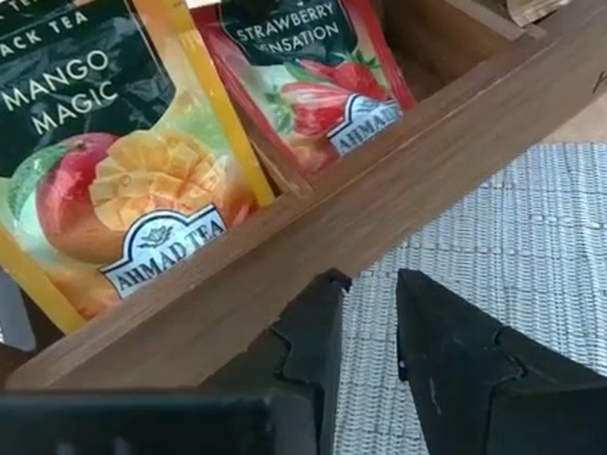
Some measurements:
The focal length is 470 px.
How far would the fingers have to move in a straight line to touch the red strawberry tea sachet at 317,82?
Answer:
0.066 meters
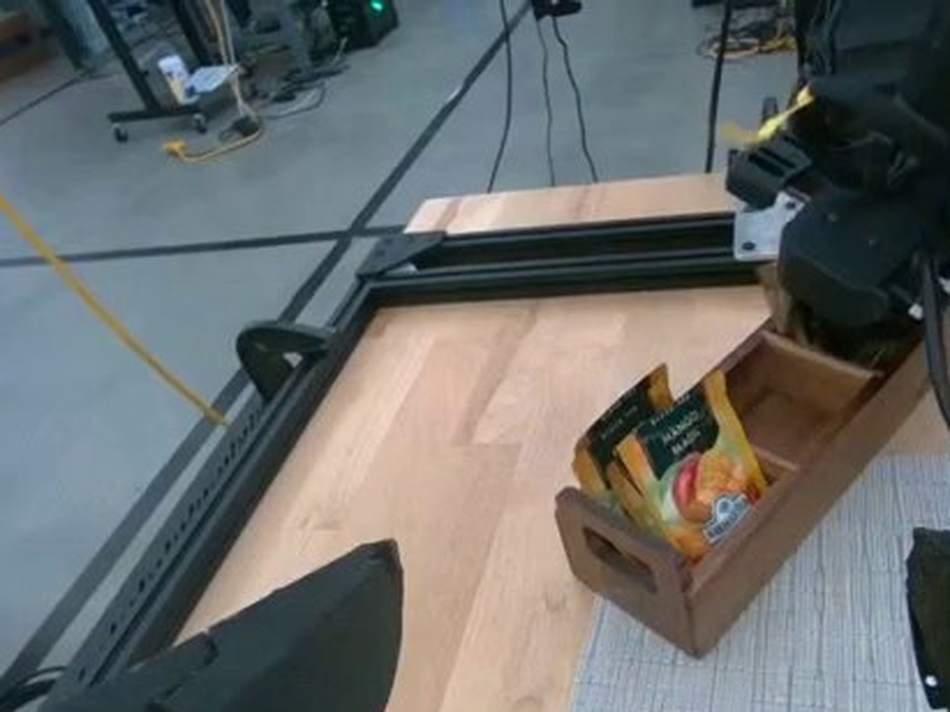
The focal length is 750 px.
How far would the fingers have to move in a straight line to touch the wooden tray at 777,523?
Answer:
0.242 meters
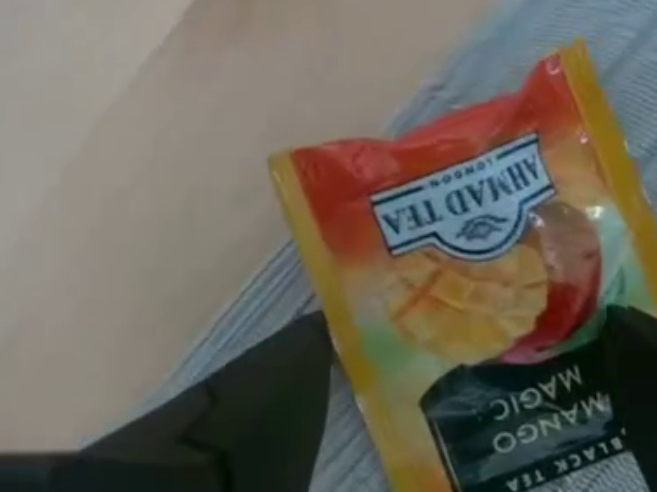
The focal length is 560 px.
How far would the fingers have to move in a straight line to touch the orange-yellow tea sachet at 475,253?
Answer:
0.023 meters
